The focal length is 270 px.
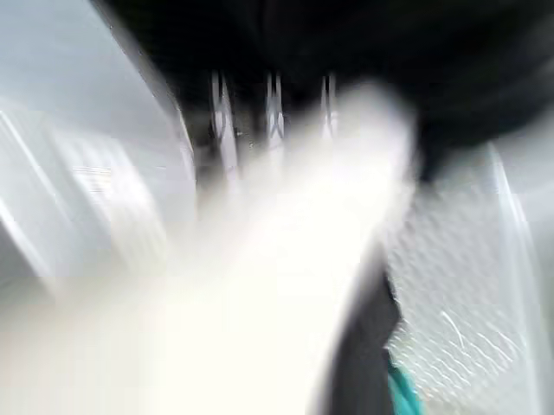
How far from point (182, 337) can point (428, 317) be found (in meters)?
0.160

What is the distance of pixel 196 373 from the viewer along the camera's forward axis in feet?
0.214

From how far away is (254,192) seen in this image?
0.090 m

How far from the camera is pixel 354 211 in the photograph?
0.257 ft

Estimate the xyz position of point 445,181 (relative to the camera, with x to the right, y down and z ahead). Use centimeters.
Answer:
(8.1, -2.1, 13.4)

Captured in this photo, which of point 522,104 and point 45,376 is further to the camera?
point 522,104

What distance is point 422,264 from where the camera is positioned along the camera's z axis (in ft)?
0.539

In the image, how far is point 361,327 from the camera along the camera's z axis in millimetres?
71

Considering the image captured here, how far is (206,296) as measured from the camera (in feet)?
0.248

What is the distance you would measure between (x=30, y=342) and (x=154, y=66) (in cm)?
11.2

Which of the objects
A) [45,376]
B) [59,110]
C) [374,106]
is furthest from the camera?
[59,110]

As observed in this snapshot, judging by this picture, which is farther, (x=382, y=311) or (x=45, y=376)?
(x=382, y=311)

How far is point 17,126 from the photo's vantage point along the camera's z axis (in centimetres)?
14.3

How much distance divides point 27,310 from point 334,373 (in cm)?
8.5

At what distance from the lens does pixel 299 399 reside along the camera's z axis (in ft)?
0.193

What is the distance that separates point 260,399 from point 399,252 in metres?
0.127

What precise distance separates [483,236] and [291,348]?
0.146 meters

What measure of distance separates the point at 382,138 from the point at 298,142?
0.029m

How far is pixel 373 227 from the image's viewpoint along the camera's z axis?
0.249ft

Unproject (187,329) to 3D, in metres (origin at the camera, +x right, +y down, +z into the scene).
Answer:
(-0.025, 0.028, 0.072)

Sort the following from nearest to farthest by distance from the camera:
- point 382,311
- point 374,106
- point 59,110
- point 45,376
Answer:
point 45,376, point 382,311, point 374,106, point 59,110

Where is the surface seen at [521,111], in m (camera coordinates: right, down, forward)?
(0.092, -0.044, 0.104)
